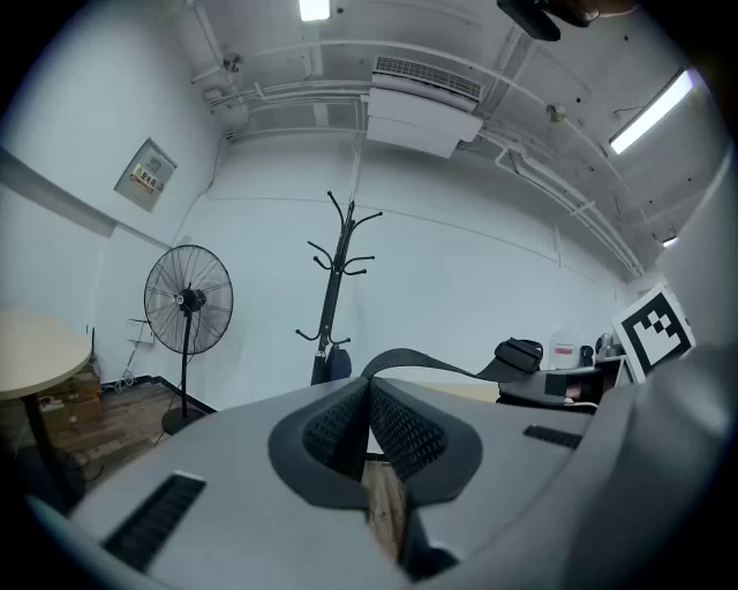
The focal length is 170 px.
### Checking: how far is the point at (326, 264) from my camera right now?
1.496 m.

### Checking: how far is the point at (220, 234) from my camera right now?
1.468 m.

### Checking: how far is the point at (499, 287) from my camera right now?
1.575 m.

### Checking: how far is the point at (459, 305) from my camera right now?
1.509 m.

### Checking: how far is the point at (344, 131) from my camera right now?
1.689 m.

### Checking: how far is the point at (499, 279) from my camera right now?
1.589 m.

